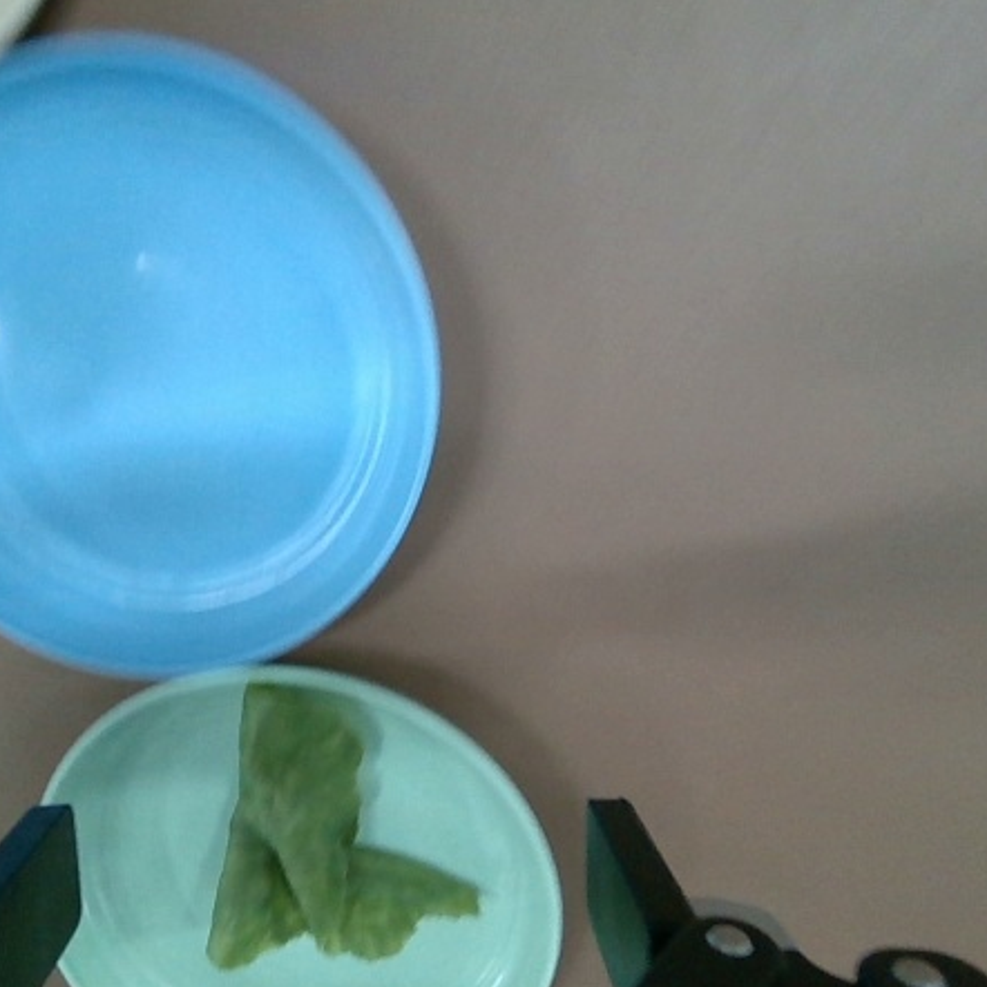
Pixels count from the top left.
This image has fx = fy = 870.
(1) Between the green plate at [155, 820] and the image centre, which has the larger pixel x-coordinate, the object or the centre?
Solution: the centre
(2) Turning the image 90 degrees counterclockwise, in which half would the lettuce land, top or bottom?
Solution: bottom
